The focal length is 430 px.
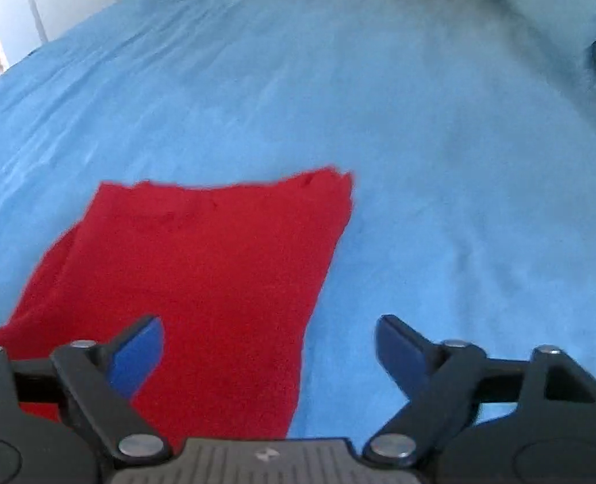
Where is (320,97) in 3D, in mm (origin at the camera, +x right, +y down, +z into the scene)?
(34, -206, 590)

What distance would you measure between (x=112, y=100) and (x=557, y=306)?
703 mm

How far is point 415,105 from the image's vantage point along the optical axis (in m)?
0.557

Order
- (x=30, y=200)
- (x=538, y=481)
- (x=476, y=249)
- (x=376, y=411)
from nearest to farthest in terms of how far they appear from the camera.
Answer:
(x=538, y=481) → (x=376, y=411) → (x=476, y=249) → (x=30, y=200)

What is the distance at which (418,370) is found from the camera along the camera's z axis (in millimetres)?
103

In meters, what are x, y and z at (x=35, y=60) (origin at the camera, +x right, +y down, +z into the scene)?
(-0.643, -0.454, 0.852)

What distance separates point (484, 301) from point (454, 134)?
26.1cm

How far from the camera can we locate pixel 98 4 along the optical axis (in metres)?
1.289

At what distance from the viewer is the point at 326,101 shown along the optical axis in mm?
577

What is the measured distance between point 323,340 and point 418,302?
0.260ft

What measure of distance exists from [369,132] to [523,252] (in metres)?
0.246

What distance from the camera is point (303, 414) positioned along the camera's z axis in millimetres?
255

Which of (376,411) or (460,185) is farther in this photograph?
(460,185)

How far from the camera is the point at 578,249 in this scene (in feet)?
1.101

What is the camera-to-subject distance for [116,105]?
0.640 metres

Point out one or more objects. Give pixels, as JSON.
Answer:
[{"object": "red cloth", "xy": [202, 280]}]

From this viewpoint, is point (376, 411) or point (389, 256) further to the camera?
point (389, 256)

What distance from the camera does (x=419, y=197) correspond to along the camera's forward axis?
411mm
